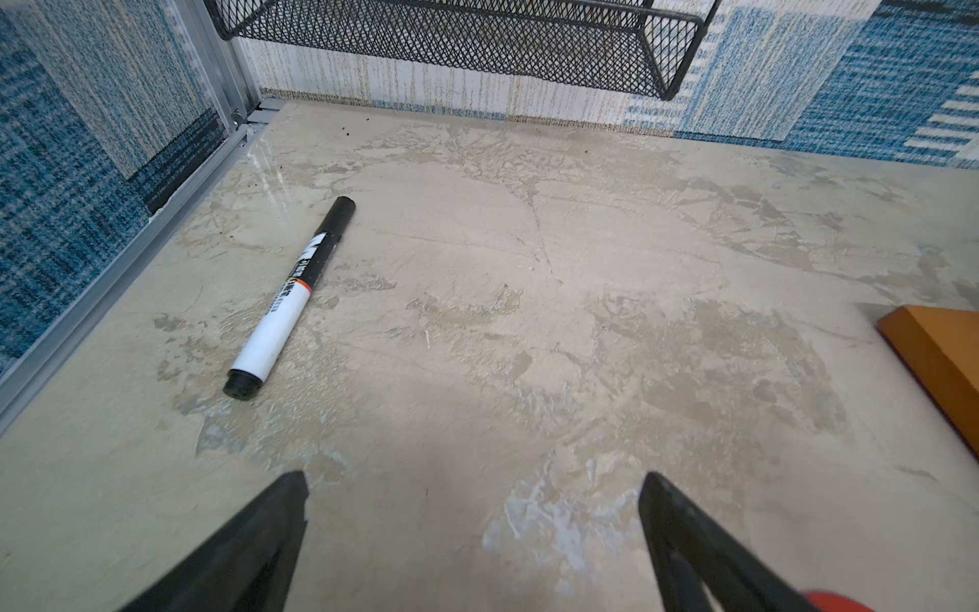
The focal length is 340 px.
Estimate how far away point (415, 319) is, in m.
0.21
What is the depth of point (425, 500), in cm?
15.2
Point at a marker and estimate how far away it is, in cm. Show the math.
Position in the image: (292, 297)
Edges: (234, 398), (349, 198)
Size in the image = sqrt((349 - 234)^2 + (398 - 198)^2) = 231 px
Real size: about 14.4 cm
Distance = focal length * real size / size in the image = 340 * 14.4 / 231 = 21.2 cm
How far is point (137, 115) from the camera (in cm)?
29.4
